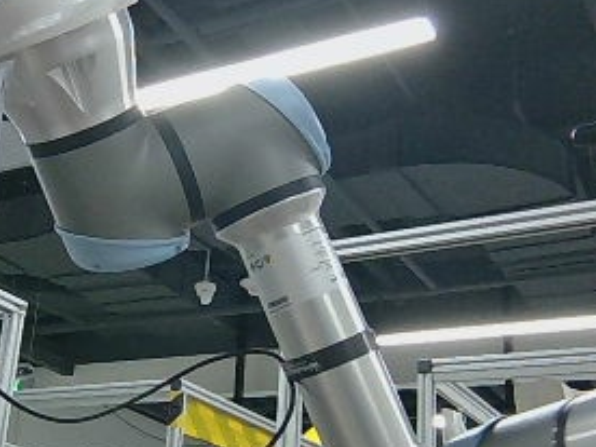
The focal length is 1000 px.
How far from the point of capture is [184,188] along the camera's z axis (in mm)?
922

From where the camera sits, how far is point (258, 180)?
91.7 centimetres

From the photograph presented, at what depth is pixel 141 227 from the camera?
35.79 inches

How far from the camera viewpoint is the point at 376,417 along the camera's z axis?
875 millimetres

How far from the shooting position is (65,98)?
0.849m

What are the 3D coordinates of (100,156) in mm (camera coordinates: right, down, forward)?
(-174, -59, 871)

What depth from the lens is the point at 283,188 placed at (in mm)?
915

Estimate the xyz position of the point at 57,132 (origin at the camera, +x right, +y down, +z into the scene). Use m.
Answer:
(-0.211, -0.080, 0.864)

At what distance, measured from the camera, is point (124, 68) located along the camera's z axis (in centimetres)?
88.1

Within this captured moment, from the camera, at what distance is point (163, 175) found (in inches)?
35.73

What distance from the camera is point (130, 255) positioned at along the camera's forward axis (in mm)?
929
